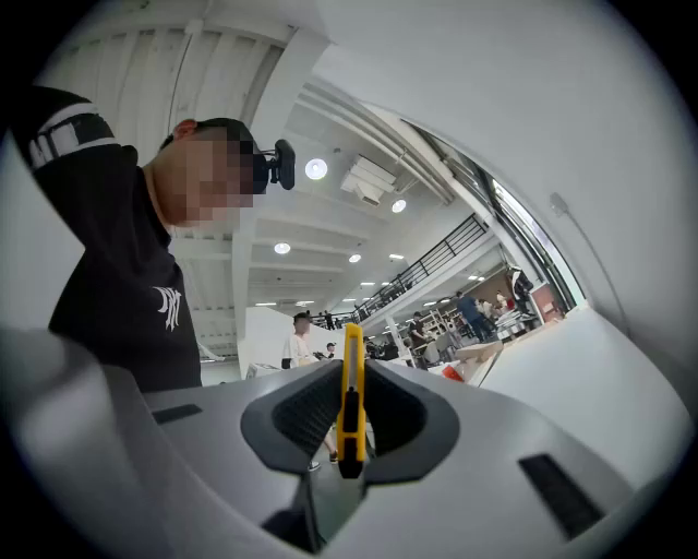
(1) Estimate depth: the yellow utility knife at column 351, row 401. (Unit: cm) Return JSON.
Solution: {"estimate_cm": 9.0}
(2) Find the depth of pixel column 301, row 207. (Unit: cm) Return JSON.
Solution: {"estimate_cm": 369.4}
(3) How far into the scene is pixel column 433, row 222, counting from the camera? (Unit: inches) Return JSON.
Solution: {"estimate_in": 185.8}
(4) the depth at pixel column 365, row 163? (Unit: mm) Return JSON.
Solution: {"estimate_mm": 3049}
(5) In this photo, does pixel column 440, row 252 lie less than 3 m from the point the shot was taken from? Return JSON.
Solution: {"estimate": false}
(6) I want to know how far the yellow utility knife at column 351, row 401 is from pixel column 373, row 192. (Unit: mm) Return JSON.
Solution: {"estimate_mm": 4370}
